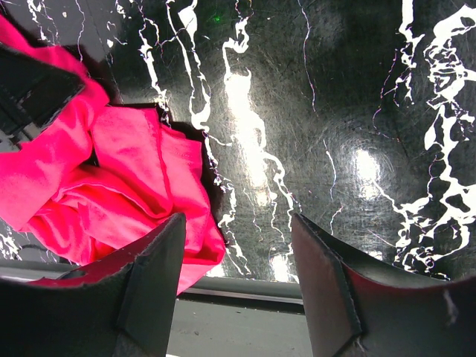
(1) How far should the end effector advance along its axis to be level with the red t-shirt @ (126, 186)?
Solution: Close to 10.4 centimeters.
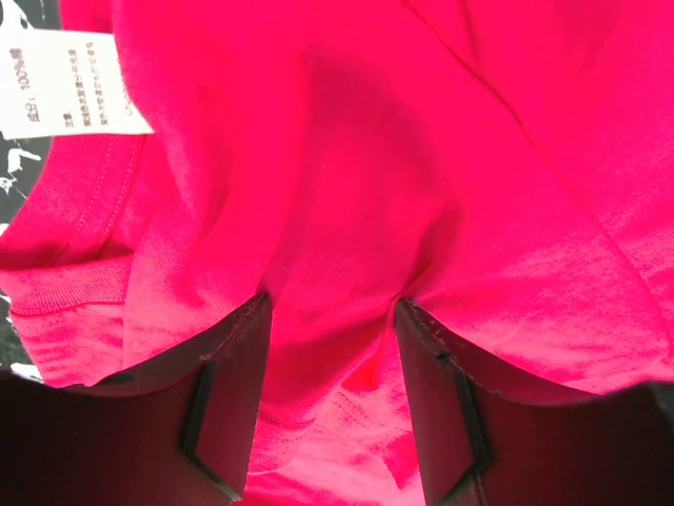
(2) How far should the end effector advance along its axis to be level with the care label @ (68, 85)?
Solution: Close to 3.4 centimeters.
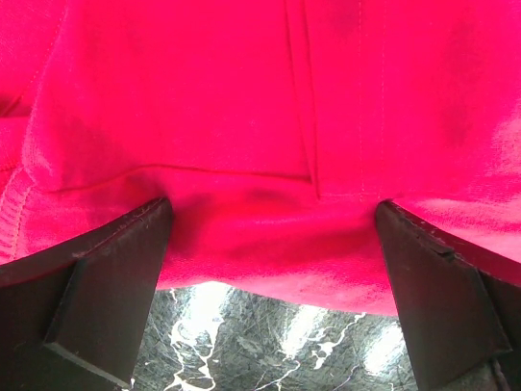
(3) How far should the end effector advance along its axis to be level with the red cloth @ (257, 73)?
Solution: Close to 2.1 centimeters.
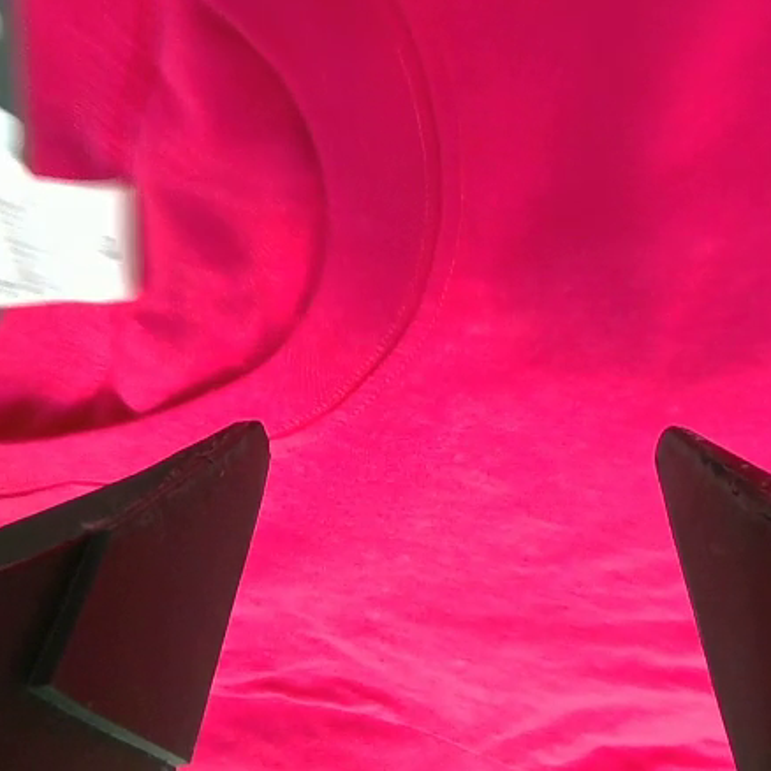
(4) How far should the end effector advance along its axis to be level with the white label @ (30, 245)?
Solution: Close to 3.0 centimeters.
